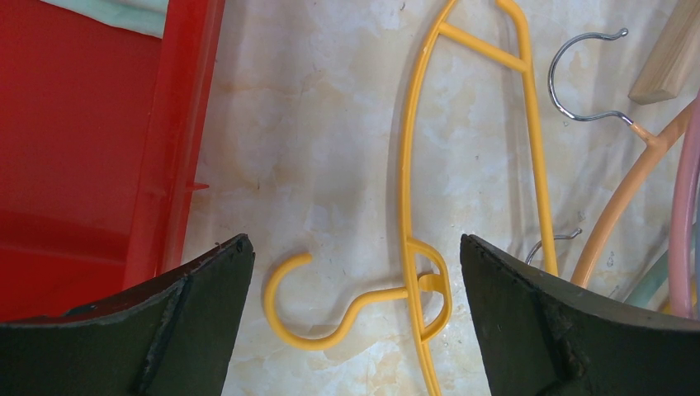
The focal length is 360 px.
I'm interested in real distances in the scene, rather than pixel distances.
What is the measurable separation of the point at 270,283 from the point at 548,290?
0.169m

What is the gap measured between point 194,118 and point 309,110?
82 millimetres

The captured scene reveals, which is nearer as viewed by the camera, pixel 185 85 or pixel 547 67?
pixel 185 85

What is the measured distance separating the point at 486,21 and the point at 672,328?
0.217 meters

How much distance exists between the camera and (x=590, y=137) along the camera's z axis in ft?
0.763

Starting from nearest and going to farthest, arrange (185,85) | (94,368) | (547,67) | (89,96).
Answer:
(94,368), (185,85), (89,96), (547,67)

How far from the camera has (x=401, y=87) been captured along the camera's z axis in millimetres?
220

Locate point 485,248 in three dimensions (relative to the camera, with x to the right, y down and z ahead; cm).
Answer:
(4.5, 1.8, 12.4)

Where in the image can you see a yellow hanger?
[404,182]

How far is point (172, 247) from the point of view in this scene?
0.149 m

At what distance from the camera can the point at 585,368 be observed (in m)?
0.068

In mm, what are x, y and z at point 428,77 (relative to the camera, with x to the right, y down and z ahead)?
(45, -74, 221)

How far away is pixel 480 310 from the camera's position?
4.91 inches

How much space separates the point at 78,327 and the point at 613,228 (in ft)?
0.935

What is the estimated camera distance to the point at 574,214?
23.5 centimetres

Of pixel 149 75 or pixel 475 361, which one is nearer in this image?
pixel 149 75

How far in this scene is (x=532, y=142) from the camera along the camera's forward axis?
22.4cm

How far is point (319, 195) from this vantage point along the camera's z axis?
0.220 metres
